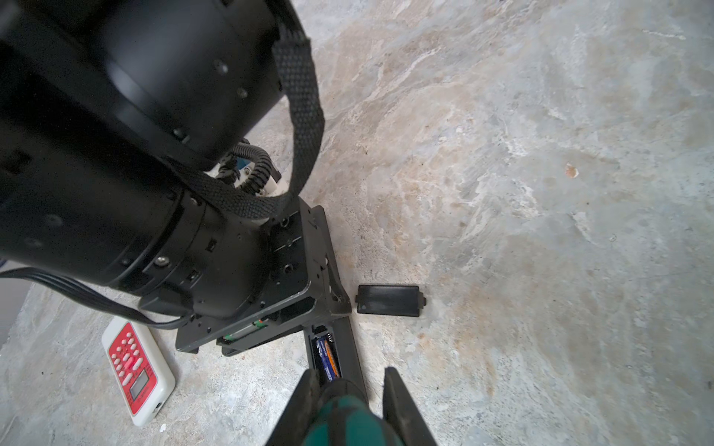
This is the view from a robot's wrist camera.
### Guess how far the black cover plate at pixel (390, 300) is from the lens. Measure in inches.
8.5

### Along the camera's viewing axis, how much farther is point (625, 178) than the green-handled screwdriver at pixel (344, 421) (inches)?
4.6

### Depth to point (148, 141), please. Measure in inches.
3.3

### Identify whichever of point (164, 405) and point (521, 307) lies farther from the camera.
point (164, 405)

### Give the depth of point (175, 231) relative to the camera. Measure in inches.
4.0

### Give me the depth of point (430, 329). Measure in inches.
7.9

